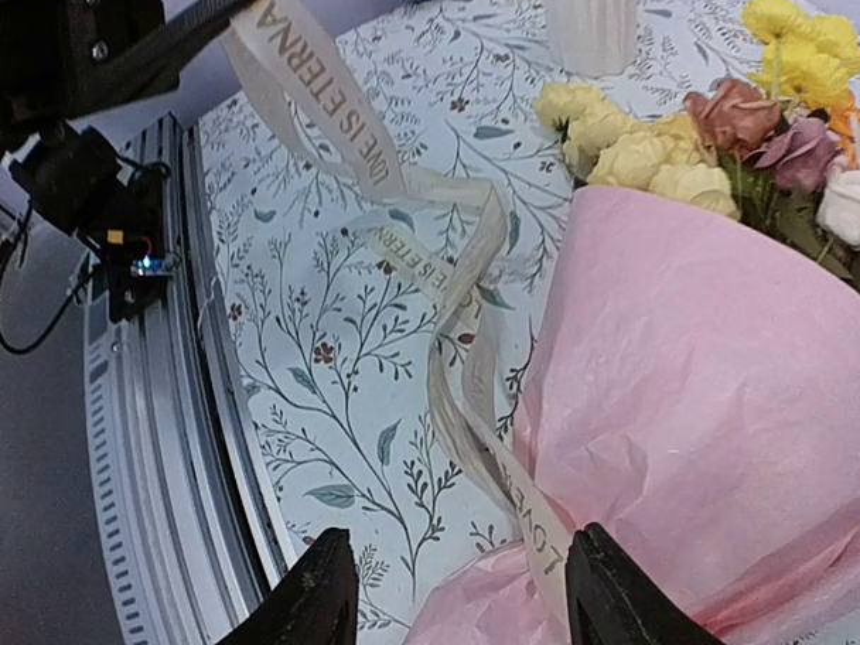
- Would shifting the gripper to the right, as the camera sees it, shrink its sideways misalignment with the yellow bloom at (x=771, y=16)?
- yes
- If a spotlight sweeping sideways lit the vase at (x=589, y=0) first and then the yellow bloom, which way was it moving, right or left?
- right
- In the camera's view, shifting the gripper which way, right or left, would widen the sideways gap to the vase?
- left
